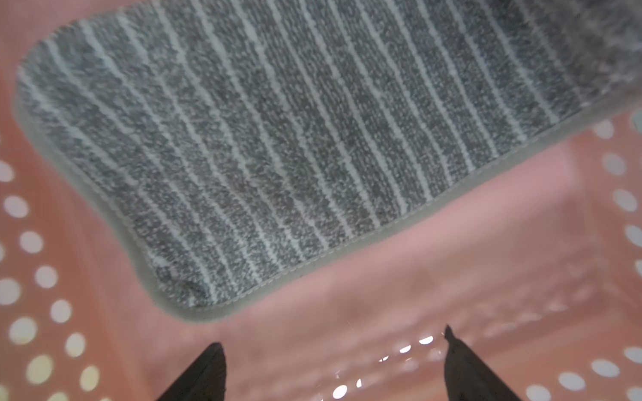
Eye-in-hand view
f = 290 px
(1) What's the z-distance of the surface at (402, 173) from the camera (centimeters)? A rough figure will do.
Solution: 13 centimeters
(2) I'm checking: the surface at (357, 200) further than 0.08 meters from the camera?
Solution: yes
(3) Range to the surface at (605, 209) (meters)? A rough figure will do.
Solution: 0.13 meters
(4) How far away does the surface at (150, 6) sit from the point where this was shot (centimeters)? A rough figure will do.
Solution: 12 centimeters
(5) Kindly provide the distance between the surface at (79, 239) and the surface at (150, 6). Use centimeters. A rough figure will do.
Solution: 10 centimeters
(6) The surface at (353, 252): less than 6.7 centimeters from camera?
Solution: no
